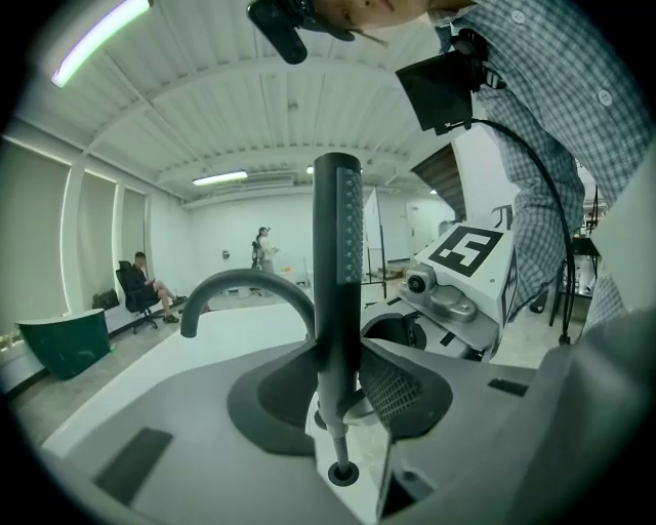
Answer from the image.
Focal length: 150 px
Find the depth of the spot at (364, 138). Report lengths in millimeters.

2506 mm

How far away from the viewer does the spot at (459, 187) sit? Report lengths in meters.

2.953 m

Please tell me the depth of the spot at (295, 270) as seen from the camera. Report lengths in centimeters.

426.4 cm

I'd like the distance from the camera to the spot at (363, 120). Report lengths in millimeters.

2002 mm

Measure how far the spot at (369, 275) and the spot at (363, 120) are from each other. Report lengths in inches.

139.9 in

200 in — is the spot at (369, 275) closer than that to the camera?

Yes

